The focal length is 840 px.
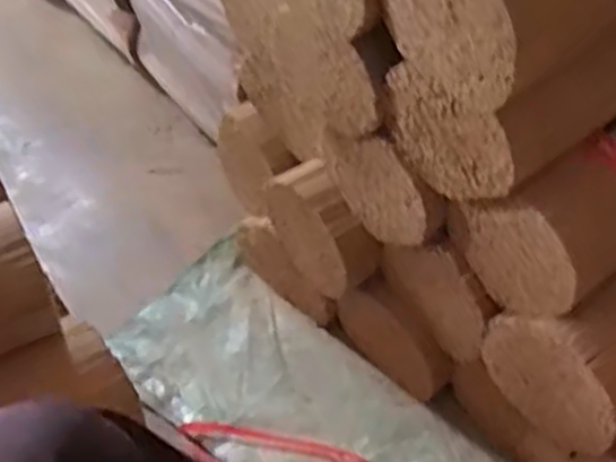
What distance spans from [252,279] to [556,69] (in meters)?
0.522

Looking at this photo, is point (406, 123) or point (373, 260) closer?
point (406, 123)

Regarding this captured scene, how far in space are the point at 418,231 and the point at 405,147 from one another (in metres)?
0.086

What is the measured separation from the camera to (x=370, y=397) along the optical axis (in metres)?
0.913

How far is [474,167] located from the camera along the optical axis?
2.244ft

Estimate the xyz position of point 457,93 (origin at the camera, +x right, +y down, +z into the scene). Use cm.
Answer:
(11.6, -10.7, 64.3)

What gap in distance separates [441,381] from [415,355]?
0.041 meters

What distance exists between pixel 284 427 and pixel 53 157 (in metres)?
0.564

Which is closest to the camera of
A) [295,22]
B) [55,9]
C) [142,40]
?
[295,22]

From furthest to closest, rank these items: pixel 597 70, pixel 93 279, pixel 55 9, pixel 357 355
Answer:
pixel 55 9 > pixel 93 279 > pixel 357 355 > pixel 597 70

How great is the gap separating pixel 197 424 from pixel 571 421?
402 mm

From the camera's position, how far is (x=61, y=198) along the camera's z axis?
3.840ft

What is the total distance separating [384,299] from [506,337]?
7.02 inches

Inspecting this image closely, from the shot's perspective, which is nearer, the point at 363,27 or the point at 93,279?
the point at 363,27

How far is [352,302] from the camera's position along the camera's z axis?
2.928ft

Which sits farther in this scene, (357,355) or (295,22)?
(357,355)

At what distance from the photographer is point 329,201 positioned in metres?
0.853

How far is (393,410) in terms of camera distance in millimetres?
892

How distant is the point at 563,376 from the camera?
72.3cm

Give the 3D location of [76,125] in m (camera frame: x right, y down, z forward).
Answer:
(-0.326, -0.150, 1.245)

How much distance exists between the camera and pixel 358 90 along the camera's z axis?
0.738 meters

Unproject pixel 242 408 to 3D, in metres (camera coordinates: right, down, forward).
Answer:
(-0.068, 0.188, 0.919)

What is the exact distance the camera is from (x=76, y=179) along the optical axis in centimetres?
120.3
